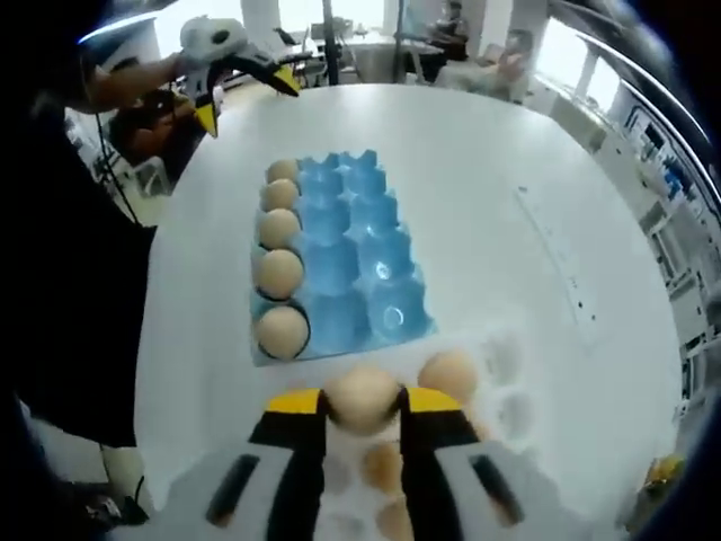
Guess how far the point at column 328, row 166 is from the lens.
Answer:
27.2 cm, roughly.
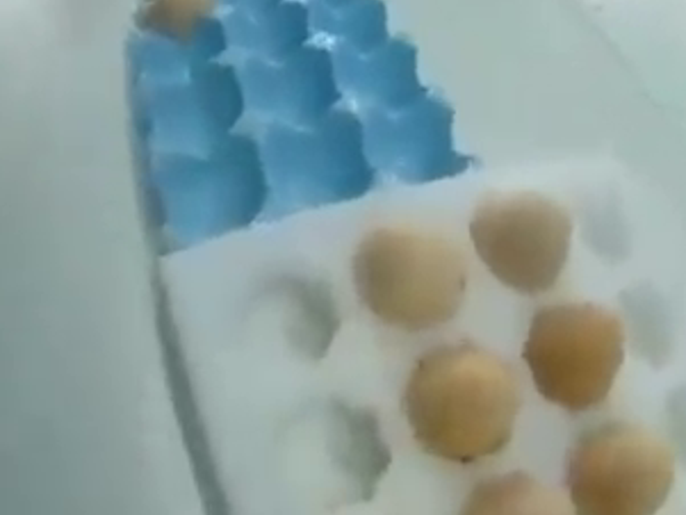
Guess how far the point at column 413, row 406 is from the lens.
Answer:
16.0 cm, roughly.
